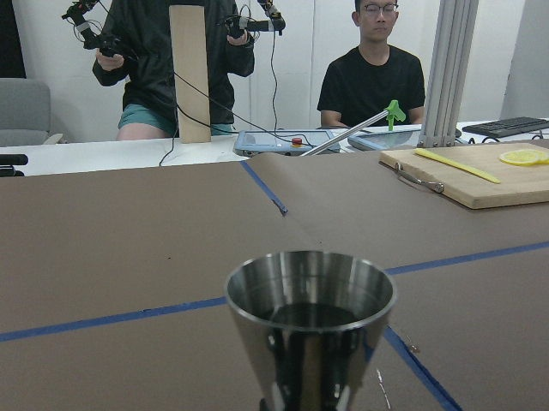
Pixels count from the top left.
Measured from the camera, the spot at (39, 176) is 0.6 meters away.
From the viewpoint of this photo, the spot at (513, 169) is 0.6 meters away.
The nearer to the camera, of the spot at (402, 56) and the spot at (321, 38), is the spot at (402, 56).
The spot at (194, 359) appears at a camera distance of 0.3 meters.
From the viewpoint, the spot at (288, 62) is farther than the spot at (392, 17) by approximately 0.9 meters.
